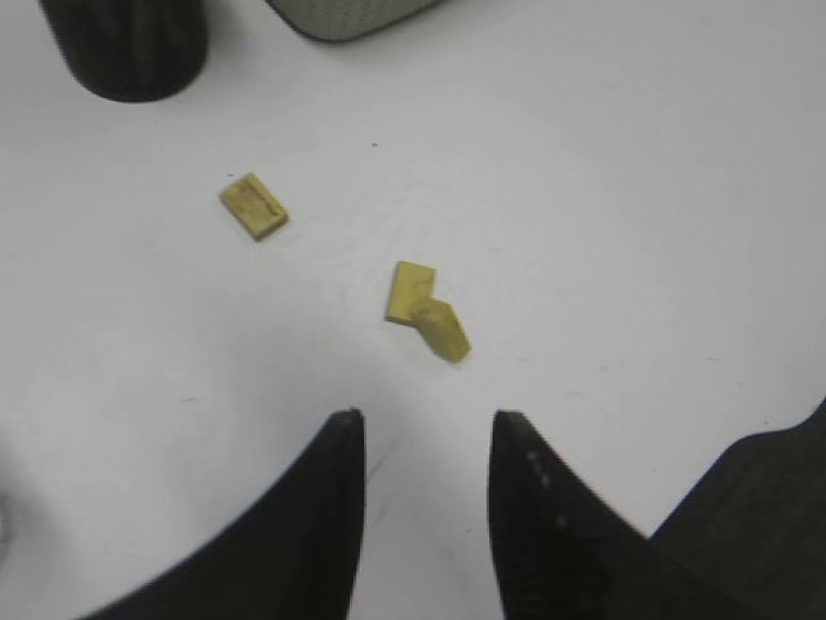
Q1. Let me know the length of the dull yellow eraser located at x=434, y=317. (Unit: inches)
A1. 1.4 inches

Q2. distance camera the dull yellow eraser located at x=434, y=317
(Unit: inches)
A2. 12.3 inches

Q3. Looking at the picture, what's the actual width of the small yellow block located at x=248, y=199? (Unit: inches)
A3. 0.9 inches

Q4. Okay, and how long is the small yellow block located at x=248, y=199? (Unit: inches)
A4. 1.3 inches

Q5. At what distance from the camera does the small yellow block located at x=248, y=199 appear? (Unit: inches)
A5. 13.1 inches

